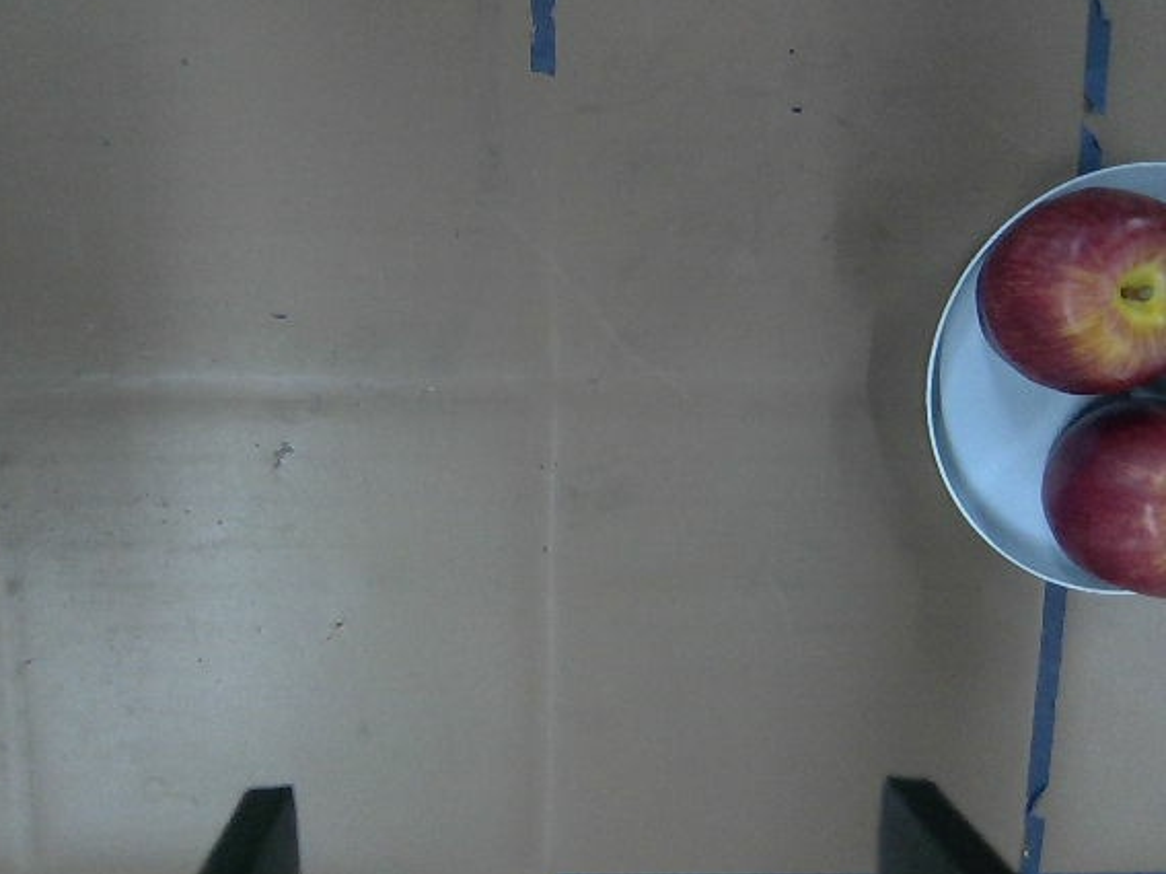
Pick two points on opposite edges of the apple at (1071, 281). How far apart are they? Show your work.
Actual span ≈ 7.5 cm
Opposite edges: (1071, 192), (1071, 391)
Span in pixels = 391 − 192 = 199 px
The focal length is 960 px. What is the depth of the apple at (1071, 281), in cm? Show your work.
Depth = focal length × actual span ÷ span in pixels = 960 × 7.5 ÷ 199 = 36.2 cm
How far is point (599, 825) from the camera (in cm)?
45.3
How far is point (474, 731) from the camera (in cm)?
44.6
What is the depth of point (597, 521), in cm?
43.1
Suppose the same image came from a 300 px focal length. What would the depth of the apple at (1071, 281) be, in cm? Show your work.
Depth = focal length × actual span ÷ span in pixels = 300 × 7.5 ÷ 199 = 11.3 cm
